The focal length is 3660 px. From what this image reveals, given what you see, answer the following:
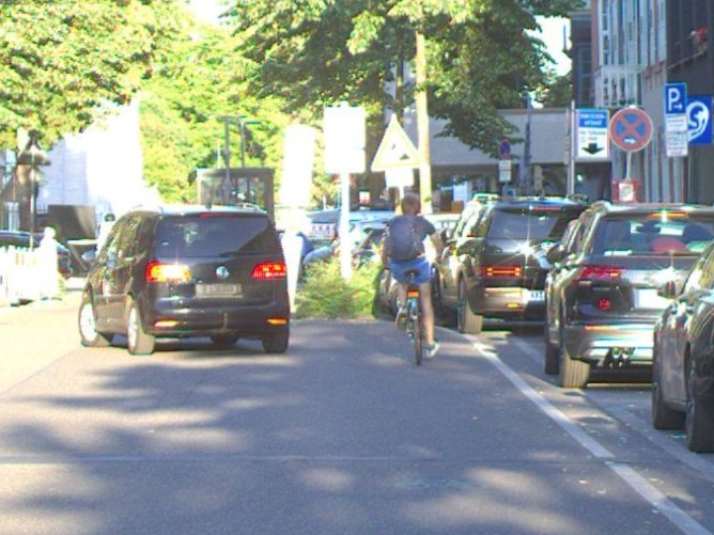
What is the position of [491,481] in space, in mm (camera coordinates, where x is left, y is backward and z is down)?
(-745, -20379, 1178)

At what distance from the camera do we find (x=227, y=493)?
63.8 ft

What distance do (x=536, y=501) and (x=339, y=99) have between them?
48762 millimetres

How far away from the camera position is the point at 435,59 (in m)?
66.8

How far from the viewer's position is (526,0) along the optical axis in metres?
56.6

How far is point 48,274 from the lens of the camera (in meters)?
70.9

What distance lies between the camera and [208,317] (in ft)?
130

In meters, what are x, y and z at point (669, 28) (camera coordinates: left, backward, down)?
(-6.71, -78.39, -5.10)

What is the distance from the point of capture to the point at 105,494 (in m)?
19.5

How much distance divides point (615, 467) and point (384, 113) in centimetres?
3500

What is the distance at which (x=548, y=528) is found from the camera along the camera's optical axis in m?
17.3

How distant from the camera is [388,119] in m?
56.5

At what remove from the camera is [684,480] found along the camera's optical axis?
20.7 m

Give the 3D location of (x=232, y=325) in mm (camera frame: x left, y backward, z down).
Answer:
(1357, -39899, 628)
